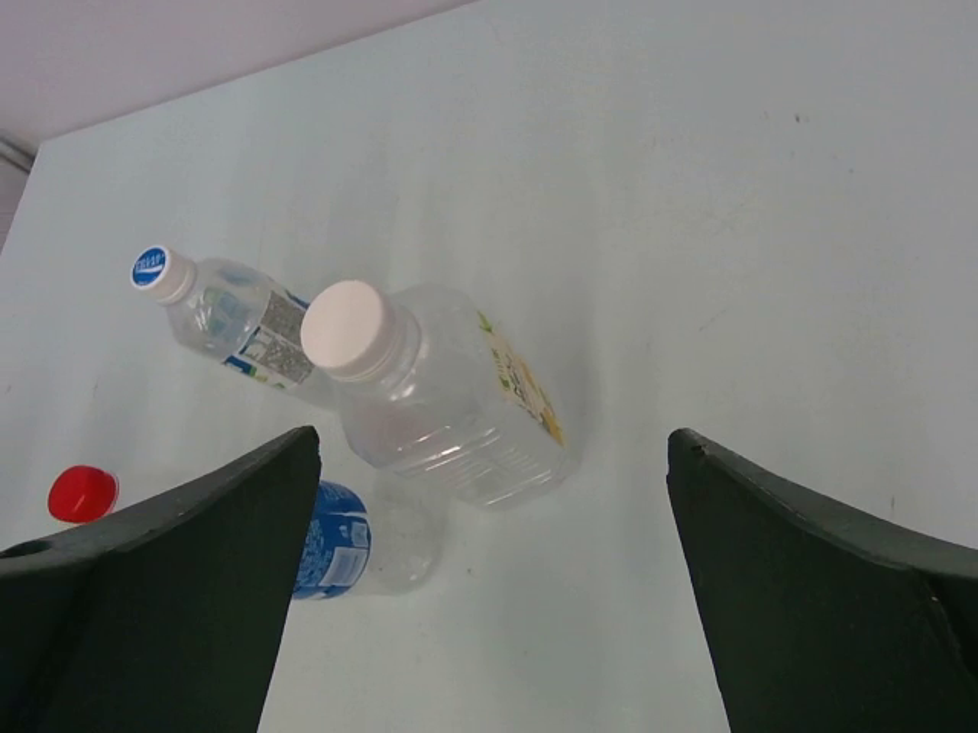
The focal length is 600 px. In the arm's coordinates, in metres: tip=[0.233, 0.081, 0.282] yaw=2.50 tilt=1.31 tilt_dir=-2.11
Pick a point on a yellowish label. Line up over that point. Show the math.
Yellowish label: pixel (508, 367)
Where the gripper would land: (643, 549)
Offset right in the picture ≈ -0.042 m
Offset up in the picture ≈ 0.077 m
Picture right, in the arm's axes = (cos(yaw), sin(yaw)) = (cos(2.50), sin(2.50)) = (-0.801, 0.598)
Picture up, in the arm's axes = (-sin(yaw), cos(yaw)) = (-0.598, -0.801)
Move = offset right * picture right + offset up * picture up = -0.042 * (-0.801, 0.598) + 0.077 * (-0.598, -0.801) = (-0.012, -0.087) m
New position = tip + move = (0.233, 0.081) + (-0.012, -0.087) = (0.221, -0.006) m
Distance to move = sqrt((-0.012)^2 + (-0.087)^2) = 0.088 m
Lined up before moving (within 0.02 m)? 0.088 >= 0.02, so no
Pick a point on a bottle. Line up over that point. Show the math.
Bottle: pixel (229, 312)
Where the gripper would land: (643, 549)
Offset right in the picture ≈ -0.214 m
Offset up in the picture ≈ 0.133 m
Picture right, in the arm's axes = (cos(yaw), sin(yaw)) = (cos(2.50), sin(2.50)) = (-0.801, 0.598)
Picture up, in the arm's axes = (-sin(yaw), cos(yaw)) = (-0.598, -0.801)
Move = offset right * picture right + offset up * picture up = -0.214 * (-0.801, 0.598) + 0.133 * (-0.598, -0.801) = (0.092, -0.235) m
New position = tip + move = (0.233, 0.081) + (0.092, -0.235) = (0.325, -0.154) m
Distance to move = sqrt(0.092^2 + (-0.235)^2) = 0.252 m
Lined up before moving (within 0.02 m)? 0.252 >= 0.02, so no
